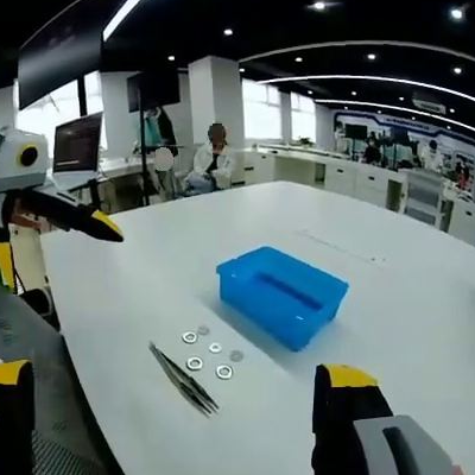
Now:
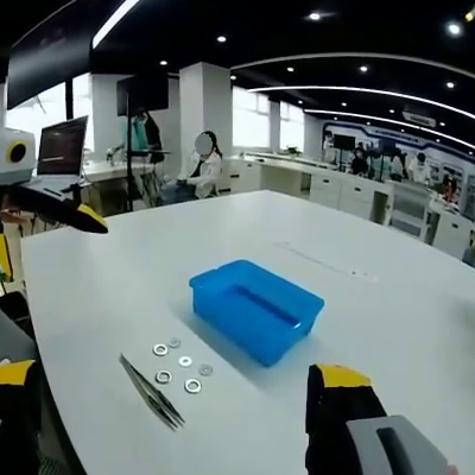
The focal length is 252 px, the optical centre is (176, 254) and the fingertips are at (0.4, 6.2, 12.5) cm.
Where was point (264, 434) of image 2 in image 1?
[296, 417]
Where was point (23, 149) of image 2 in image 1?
[34, 152]
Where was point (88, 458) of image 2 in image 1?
[121, 451]
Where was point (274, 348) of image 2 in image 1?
[302, 333]
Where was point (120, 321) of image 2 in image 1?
[148, 310]
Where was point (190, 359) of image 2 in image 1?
[220, 345]
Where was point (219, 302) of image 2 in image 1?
[245, 289]
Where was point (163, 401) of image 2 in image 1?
[195, 387]
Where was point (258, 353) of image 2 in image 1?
[286, 338]
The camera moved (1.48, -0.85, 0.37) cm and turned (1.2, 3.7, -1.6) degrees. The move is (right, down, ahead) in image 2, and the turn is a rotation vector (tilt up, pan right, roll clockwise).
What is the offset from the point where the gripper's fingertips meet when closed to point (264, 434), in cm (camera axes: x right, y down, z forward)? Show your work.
Same point in image 1: (296, 417)
Lens distortion: too large to triangulate
Depth ≈ 19.0 cm
Right of the camera ≈ 8.6 cm
Down from the camera ≈ 17.6 cm
Offset = (right, down, depth) − fingertips = (8.6, 17.6, 19.0) − (0.4, 6.2, 12.5) = (8.2, 11.4, 6.5) cm
Between the fingers? no
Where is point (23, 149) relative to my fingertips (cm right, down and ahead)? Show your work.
Same point in image 1: (34, 152)
Lens distortion: too large to triangulate
Depth ≈ 22.4 cm
Right of the camera ≈ -17.1 cm
Down from the camera ≈ -11.8 cm
Offset = (right, down, depth) − fingertips = (-17.1, -11.8, 22.4) − (0.4, 6.2, 12.5) = (-17.5, -18.0, 9.9) cm
Between the fingers? no
